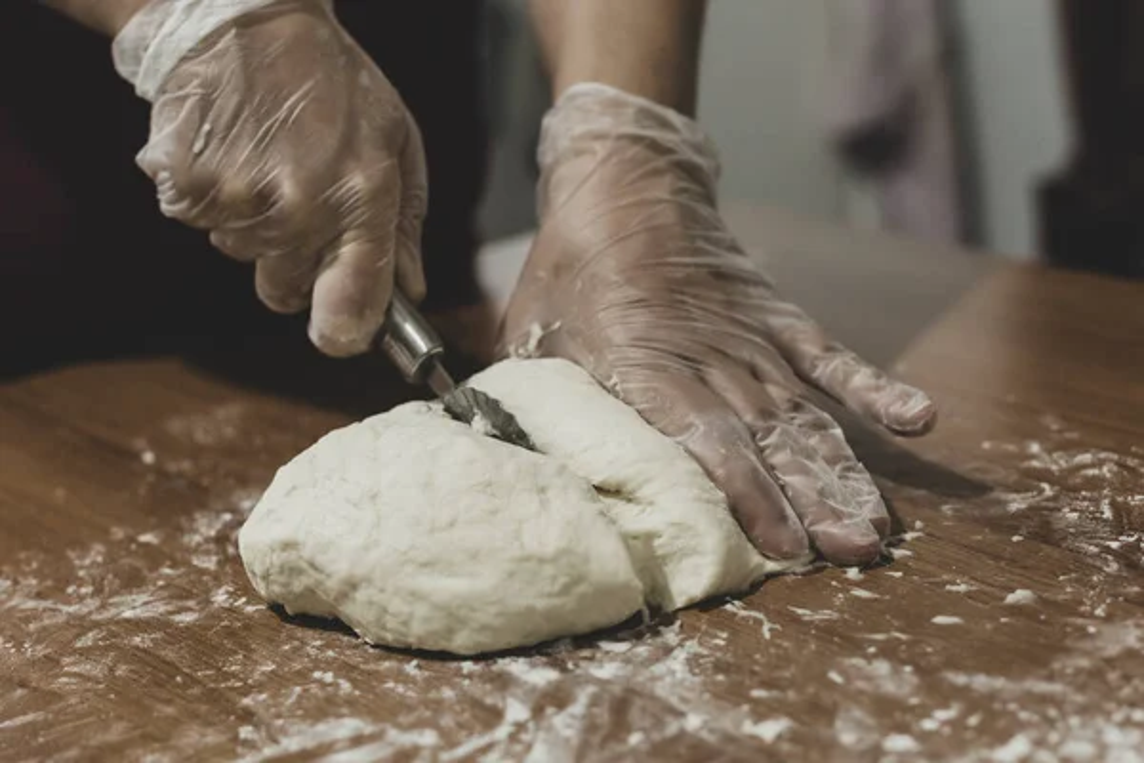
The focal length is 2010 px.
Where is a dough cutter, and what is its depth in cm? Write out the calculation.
Position in the image: (433, 374)
Opposite edges: (386, 317), (534, 449)
Size in pixels = √((534 − 386)² + (449 − 317)²) = 198 px
Physical size ≈ 7.2 cm
Distance from the camera = focal length × physical size / size in pixels = 2010 × 7.2 / 198 = 73.1 cm
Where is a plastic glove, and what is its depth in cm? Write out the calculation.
Position in the image: (696, 329)
Opposite edges: (544, 123), (876, 557)
Size in pixels = √((876 − 544)² + (557 − 123)²) = 546 px
Physical size ≈ 20.4 cm
Distance from the camera = focal length × physical size / size in pixels = 2010 × 20.4 / 546 = 75.1 cm
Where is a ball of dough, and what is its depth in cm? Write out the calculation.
Position in the image: (494, 523)
Opposite edges: (239, 535), (803, 561)
Size in pixels = √((803 − 239)² + (561 − 535)²) = 565 px
Physical size ≈ 18.3 cm
Distance from the camera = focal length × physical size / size in pixels = 2010 × 18.3 / 565 = 65.1 cm
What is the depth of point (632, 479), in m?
0.667
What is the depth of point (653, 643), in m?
0.635
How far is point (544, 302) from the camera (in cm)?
77.4
